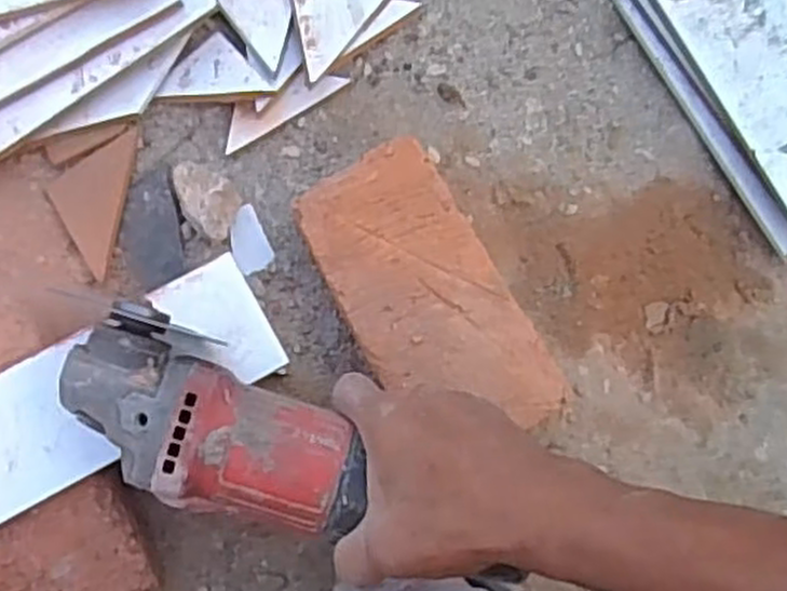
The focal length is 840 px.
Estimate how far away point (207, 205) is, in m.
0.508
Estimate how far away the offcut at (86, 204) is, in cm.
52.8
